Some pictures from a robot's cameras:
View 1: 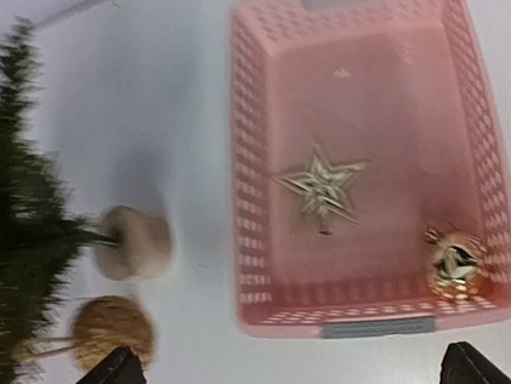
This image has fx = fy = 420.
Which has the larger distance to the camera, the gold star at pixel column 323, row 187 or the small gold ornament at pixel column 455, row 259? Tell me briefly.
The gold star, I'd say.
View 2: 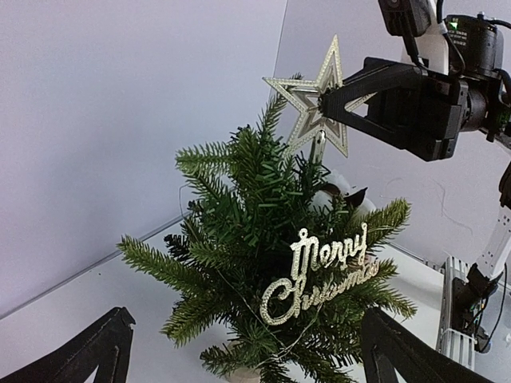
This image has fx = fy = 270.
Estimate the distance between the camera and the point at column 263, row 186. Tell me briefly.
Its depth is about 0.187 metres.
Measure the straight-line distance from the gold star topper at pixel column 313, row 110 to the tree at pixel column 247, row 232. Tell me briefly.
0.094 metres or so.
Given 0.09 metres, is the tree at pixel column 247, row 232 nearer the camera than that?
no
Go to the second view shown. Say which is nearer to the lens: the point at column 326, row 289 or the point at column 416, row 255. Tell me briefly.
The point at column 326, row 289, it seems.
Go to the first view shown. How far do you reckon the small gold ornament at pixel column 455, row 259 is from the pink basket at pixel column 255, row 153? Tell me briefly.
Close to 0.199 metres.
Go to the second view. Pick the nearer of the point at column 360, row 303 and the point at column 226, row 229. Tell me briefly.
The point at column 226, row 229 is closest.
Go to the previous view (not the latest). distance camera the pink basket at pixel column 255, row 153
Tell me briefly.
0.383 metres, roughly.
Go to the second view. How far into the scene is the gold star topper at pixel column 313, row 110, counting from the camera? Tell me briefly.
I'd say 0.179 metres.
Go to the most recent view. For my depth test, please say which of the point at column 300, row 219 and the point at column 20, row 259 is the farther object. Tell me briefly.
Looks like the point at column 20, row 259.
